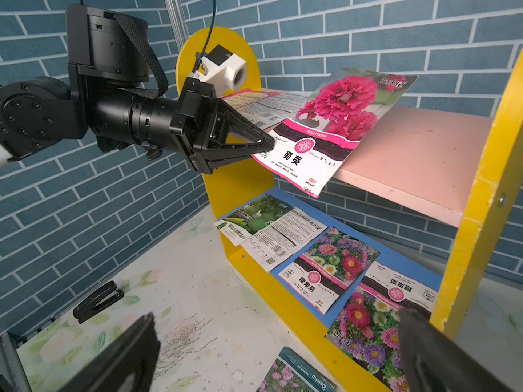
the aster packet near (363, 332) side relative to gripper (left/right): Right.
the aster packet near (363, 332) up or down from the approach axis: Down.
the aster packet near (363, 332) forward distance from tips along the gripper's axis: 17.6 centimeters.
